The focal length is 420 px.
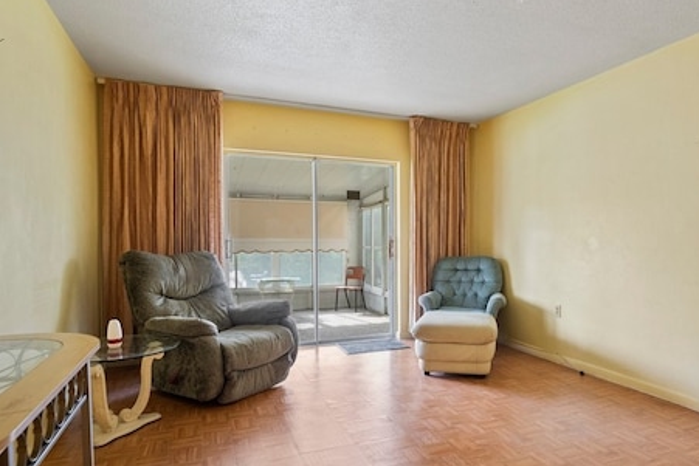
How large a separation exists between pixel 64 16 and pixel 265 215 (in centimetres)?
236

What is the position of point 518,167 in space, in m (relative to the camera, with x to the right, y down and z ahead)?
(1.79, -0.68, 4.25)

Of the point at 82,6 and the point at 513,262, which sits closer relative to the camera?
the point at 82,6

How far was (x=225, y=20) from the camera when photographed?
268 centimetres

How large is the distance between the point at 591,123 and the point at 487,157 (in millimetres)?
1456

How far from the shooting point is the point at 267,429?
2.65 meters

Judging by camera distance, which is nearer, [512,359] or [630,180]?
[630,180]

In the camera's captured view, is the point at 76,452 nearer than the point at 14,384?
No

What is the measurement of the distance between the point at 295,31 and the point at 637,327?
325 cm

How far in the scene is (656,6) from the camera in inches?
88.7

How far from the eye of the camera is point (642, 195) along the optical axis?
293 centimetres

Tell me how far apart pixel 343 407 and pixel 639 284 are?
237 centimetres

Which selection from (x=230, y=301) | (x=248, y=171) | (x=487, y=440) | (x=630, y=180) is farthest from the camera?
(x=248, y=171)

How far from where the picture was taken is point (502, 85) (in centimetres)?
361

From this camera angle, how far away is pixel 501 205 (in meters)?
4.49

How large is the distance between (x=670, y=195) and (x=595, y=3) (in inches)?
56.6

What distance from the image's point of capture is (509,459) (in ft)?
7.03

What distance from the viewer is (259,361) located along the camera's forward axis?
3106 millimetres

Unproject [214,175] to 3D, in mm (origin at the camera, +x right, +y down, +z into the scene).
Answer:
(-1207, -528, 4050)

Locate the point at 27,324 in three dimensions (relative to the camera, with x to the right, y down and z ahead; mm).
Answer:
(-1614, 463, 2357)

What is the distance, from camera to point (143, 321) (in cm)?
316

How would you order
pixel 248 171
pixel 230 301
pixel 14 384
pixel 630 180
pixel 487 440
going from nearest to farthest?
1. pixel 14 384
2. pixel 487 440
3. pixel 630 180
4. pixel 230 301
5. pixel 248 171

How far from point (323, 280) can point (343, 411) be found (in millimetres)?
2055
